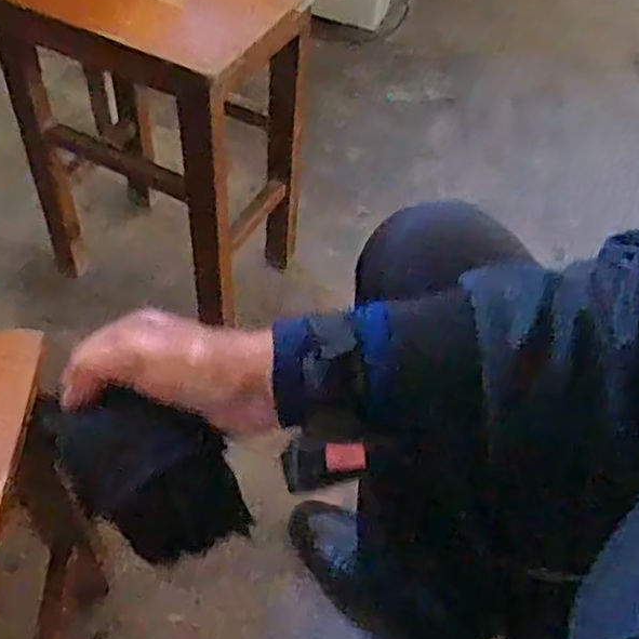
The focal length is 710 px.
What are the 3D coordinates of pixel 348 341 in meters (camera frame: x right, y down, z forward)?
(0.017, 0.013, 0.427)

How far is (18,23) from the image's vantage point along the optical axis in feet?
2.507

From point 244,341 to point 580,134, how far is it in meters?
1.527

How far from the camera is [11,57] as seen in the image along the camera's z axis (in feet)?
2.656

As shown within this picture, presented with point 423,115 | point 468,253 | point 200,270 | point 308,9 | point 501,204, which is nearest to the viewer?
point 468,253

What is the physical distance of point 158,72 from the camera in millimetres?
710

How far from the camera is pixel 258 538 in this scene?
814 millimetres

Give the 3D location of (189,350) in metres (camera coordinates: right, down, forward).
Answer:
(-0.078, 0.019, 0.423)

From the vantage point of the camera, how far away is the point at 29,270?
1080 millimetres

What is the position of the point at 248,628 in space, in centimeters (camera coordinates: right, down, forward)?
(-8.2, 35.1, 81.6)

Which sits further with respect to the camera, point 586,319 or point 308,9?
point 308,9

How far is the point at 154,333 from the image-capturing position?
0.431 m

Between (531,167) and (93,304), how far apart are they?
1070 mm

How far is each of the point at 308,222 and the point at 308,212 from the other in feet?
0.054

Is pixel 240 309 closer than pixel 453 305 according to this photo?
No

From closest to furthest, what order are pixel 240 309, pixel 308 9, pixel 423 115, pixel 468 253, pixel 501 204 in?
pixel 468 253, pixel 308 9, pixel 240 309, pixel 423 115, pixel 501 204

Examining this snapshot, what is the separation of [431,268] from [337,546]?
0.350 m

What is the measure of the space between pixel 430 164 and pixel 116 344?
113.5cm

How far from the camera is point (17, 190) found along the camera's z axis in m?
1.256

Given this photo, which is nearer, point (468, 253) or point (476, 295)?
point (476, 295)

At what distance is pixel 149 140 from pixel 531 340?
581 millimetres

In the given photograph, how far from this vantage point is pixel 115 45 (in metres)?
0.712

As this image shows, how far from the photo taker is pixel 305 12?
2.676ft
